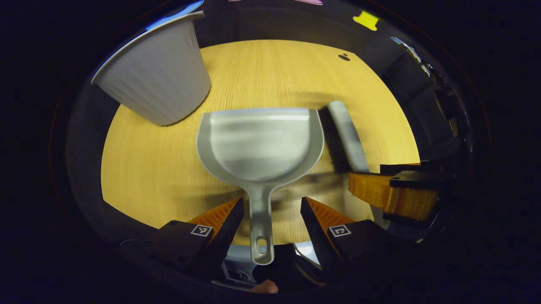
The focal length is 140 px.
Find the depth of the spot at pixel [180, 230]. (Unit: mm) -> Roughly 65 millimeters
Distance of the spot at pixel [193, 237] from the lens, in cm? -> Roughly 6.1 centimeters
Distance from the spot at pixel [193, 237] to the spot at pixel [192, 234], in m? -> Roughly 0.004 meters
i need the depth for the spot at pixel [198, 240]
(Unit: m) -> Roughly 0.060 meters
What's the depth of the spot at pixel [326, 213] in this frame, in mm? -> Roughly 105 millimeters
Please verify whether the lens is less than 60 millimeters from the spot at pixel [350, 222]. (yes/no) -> No
